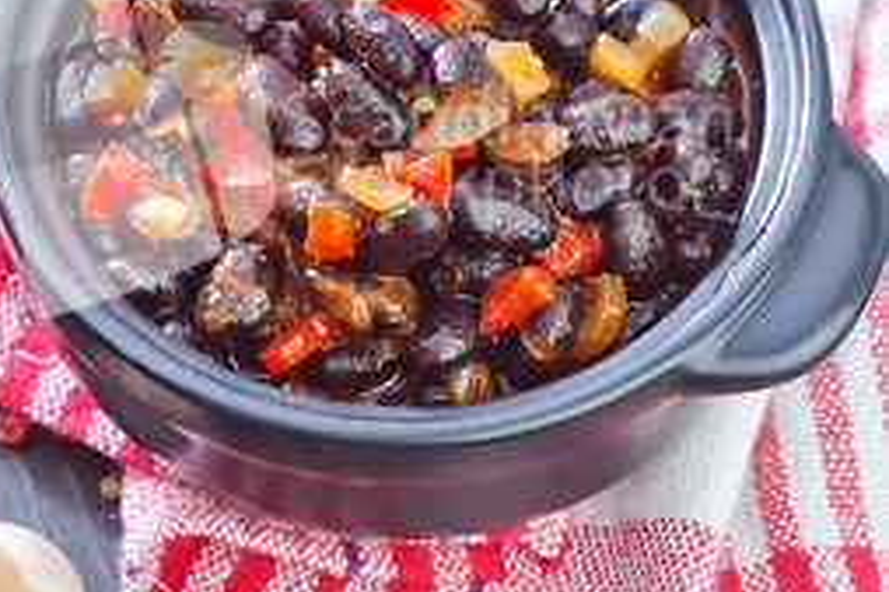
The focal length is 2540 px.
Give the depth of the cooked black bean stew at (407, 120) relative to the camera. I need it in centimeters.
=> Around 31.2 cm
